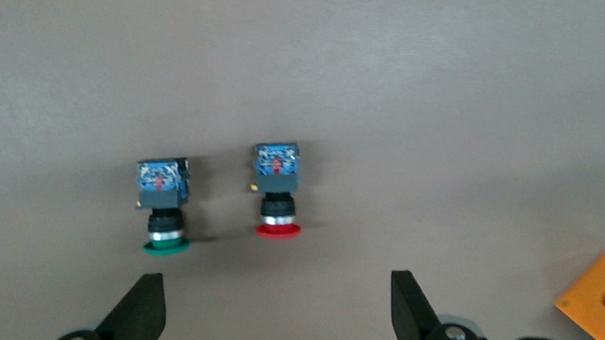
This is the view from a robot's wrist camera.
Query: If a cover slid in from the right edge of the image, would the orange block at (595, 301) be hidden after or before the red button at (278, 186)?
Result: Before
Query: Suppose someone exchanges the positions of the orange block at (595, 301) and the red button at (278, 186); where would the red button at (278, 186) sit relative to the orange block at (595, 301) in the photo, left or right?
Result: Right
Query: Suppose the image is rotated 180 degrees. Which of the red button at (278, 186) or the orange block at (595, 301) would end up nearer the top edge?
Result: The orange block
